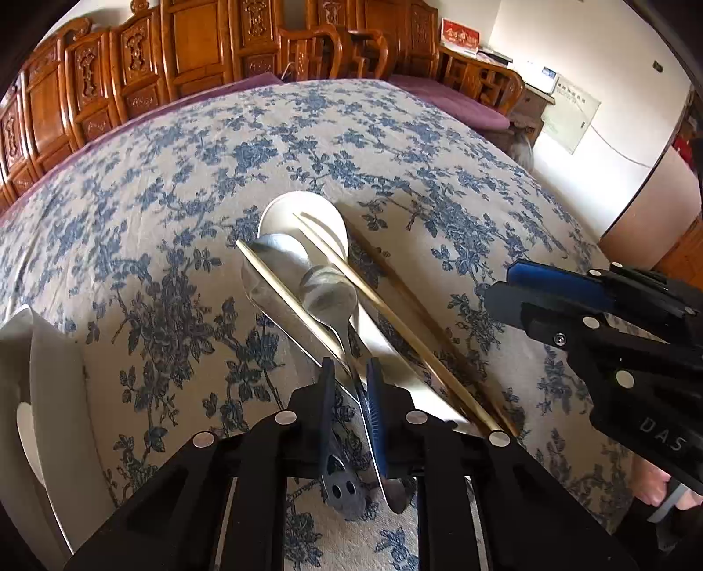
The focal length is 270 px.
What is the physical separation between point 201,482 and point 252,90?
1.830 feet

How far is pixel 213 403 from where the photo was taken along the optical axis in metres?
0.120

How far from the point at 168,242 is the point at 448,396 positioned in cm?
21.8

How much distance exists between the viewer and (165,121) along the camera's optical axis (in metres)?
0.295

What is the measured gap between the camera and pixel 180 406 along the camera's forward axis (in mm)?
115

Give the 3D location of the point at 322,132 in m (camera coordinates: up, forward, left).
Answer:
(0.196, 0.274, 0.033)

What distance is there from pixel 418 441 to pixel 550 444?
135mm

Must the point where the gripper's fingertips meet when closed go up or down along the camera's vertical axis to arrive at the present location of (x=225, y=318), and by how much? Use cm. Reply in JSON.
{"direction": "up", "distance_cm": 2.3}

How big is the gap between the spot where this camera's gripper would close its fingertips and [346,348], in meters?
0.012

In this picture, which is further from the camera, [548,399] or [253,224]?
[253,224]

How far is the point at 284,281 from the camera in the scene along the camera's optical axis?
5.77 inches

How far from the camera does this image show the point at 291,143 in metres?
0.252

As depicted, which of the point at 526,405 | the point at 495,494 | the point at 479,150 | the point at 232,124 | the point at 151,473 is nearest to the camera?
the point at 495,494

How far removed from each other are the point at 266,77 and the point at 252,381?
107.6 cm

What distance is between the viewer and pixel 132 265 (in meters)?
0.154

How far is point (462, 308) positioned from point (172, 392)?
0.184m

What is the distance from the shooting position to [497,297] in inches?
3.99

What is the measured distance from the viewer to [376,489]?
0.354 ft

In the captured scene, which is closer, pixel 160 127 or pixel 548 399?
pixel 548 399

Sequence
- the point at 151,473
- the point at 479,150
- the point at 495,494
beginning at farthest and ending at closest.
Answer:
1. the point at 479,150
2. the point at 151,473
3. the point at 495,494

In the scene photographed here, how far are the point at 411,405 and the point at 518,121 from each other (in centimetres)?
157.0

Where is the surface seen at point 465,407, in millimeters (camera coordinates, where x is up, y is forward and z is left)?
(-59, 129, -62)

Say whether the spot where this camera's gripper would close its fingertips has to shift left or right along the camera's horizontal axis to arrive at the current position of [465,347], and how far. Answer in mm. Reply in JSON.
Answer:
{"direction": "right", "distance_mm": 70}

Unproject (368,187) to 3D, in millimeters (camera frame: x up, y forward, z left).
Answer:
(97, 222, -15)

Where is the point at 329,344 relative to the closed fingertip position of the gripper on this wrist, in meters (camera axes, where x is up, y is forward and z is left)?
(0.012, 0.001, 0.010)

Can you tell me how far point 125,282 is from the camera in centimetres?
14.7
